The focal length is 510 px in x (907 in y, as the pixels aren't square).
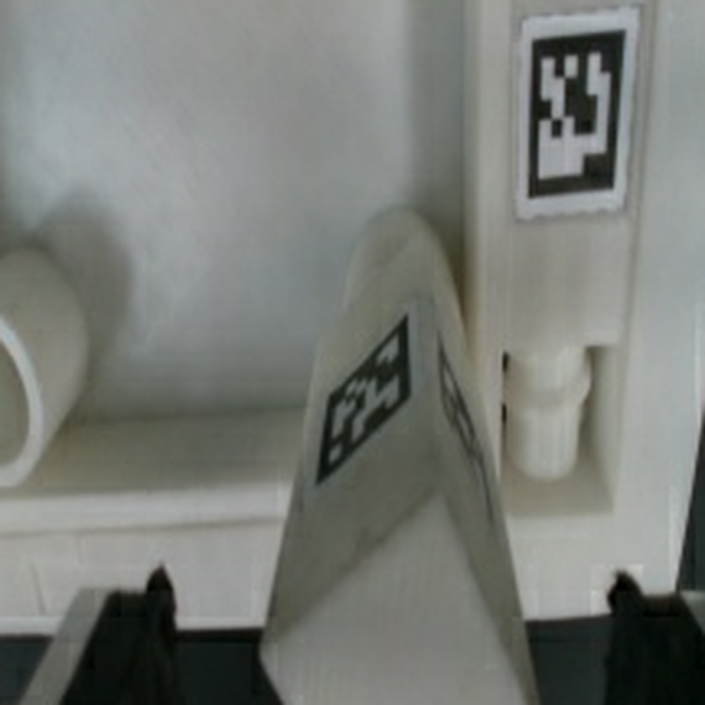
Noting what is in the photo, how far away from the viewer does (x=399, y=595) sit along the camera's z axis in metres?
0.072

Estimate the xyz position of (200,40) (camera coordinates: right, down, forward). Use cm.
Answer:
(-4.0, -4.7, 13.8)

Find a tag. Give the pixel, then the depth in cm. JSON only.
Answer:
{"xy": [579, 115], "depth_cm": 11.4}

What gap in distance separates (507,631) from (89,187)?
132mm

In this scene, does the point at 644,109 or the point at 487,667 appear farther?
the point at 644,109

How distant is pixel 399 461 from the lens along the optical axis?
3.09 inches

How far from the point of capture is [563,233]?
0.121 meters

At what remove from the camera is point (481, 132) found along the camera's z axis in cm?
11.6

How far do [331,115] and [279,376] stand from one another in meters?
0.047

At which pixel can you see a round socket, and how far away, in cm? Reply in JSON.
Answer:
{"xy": [31, 350], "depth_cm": 13.6}

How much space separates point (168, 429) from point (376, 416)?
0.089 m

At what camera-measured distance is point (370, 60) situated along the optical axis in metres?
0.137

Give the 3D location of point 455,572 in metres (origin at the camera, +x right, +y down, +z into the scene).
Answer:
(0.014, 0.017, 0.070)

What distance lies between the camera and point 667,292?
0.122 m

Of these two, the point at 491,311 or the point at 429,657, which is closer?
the point at 429,657

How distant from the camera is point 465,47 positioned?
131mm

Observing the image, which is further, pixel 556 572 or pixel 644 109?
pixel 556 572

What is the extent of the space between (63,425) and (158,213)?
50mm

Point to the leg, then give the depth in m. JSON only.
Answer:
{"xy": [399, 448], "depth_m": 0.080}

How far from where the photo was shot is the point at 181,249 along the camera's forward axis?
152mm
